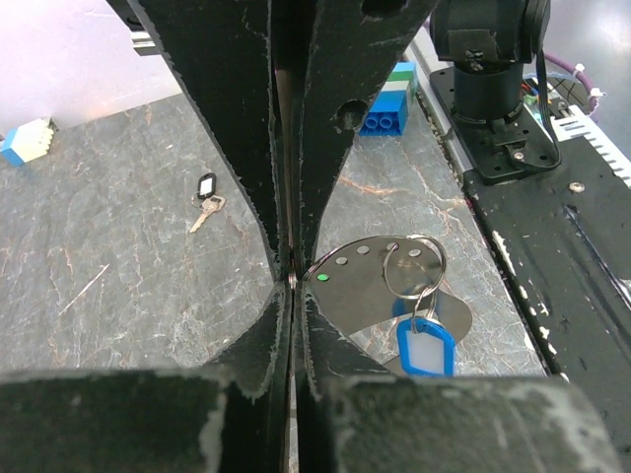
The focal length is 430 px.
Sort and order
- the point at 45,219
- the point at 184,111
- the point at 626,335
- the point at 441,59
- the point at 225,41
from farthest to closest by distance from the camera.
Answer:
the point at 184,111, the point at 45,219, the point at 441,59, the point at 626,335, the point at 225,41

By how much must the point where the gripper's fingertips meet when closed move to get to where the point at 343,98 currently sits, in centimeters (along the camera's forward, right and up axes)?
(-5.6, 1.4, 4.9)

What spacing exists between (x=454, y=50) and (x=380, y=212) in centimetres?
15.2

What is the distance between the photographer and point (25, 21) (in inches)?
24.29

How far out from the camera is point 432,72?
516 millimetres

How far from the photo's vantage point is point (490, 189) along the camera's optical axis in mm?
386

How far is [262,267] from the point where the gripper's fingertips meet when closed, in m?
0.248

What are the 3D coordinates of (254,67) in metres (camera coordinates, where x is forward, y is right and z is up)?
(0.080, -0.012, 0.032)

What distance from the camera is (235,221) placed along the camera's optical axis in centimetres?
44.3

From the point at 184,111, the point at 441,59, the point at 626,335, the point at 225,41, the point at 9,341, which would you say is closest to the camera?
the point at 225,41

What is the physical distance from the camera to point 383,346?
1.039 ft

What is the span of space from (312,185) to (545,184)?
0.326 meters

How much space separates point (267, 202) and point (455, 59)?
326 mm

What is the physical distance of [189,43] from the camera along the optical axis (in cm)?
7.3

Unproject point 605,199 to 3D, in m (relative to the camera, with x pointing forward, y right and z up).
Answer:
(0.348, 0.232, 0.030)

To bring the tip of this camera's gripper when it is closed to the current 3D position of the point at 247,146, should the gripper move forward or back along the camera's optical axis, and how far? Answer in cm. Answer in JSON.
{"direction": "back", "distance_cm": 4.7}

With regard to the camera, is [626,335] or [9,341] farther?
[9,341]

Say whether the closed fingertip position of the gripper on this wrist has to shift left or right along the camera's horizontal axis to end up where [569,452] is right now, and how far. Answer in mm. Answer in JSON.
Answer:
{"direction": "right", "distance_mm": 25}

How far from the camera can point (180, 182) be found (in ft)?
1.688

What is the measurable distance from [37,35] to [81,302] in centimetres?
47.0

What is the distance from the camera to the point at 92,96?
0.713 metres

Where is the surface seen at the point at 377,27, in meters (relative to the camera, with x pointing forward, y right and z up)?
(0.075, 0.011, 0.037)

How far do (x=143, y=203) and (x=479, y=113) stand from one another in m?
0.385

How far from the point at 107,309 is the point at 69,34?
48.0 cm

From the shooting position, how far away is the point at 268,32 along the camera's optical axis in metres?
0.072

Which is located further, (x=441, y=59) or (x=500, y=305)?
(x=441, y=59)
